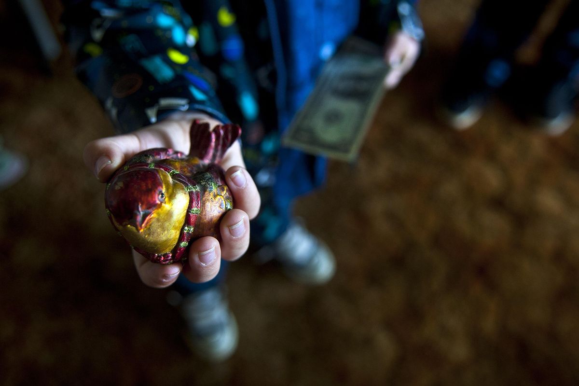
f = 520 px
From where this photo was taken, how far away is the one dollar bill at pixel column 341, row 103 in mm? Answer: 559
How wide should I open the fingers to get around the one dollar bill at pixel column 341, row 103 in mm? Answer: 69
